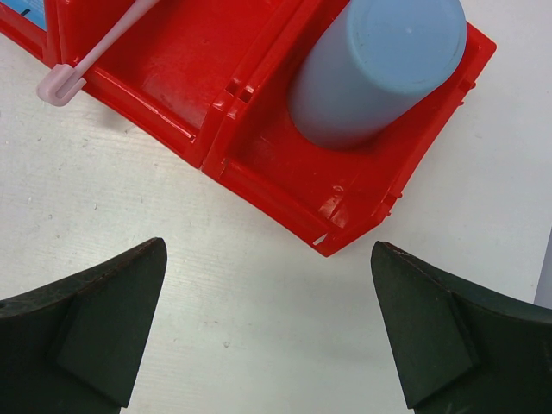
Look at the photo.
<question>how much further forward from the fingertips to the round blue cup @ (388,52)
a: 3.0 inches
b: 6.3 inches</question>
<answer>a: 3.0 inches</answer>
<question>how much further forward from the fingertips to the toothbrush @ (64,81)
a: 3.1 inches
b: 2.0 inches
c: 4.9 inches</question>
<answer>c: 4.9 inches</answer>
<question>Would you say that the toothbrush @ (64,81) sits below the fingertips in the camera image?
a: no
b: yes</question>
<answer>a: no</answer>
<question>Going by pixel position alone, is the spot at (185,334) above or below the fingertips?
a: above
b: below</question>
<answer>b: below</answer>
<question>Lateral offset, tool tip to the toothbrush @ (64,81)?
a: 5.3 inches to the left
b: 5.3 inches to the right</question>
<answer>a: 5.3 inches to the left</answer>
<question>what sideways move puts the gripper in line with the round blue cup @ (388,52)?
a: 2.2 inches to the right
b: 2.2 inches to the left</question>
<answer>a: 2.2 inches to the right</answer>
